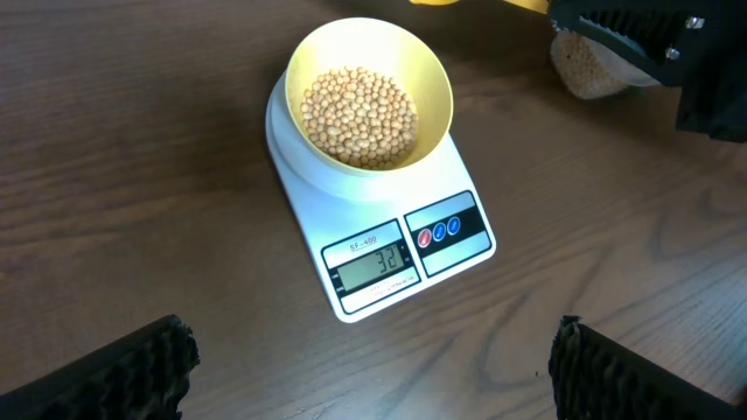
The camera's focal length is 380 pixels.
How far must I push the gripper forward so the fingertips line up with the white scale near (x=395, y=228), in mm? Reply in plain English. Approx. 198 mm.
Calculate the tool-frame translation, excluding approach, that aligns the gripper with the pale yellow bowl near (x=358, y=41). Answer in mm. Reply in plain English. The offset is 13 mm to the left and 61 mm up.
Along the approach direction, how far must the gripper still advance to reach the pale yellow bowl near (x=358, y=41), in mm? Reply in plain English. 240 mm forward.
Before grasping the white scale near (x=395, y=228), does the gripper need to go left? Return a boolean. false
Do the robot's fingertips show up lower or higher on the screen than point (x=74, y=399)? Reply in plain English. The robot's fingertips are higher in the picture.
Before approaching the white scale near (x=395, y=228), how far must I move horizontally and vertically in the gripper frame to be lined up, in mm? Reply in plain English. Aligning the claw with the white scale near (x=395, y=228) in the gripper frame takes 15 mm to the right and 75 mm down.
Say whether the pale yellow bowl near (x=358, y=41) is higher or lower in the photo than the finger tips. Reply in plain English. The pale yellow bowl near (x=358, y=41) is higher in the photo.
